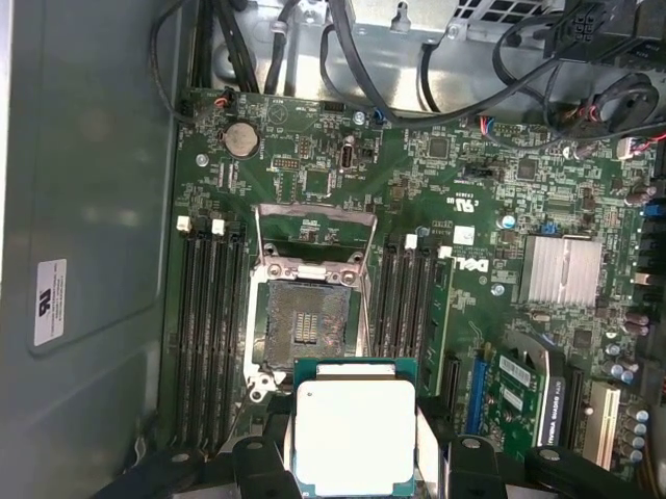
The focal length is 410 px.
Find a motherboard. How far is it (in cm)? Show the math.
Position in the image: (336, 233)
Edge pixels: (168, 268), (646, 298)
Size in pixels = √((646 - 168)² + (298 - 268)²) = 479 px
Real size ≈ 31.2 cm
Distance = focal length × real size / size in pixels = 410 × 31.2 / 479 = 26.7 cm
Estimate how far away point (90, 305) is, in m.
0.18
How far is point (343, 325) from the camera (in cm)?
26.4
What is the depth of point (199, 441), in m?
0.27
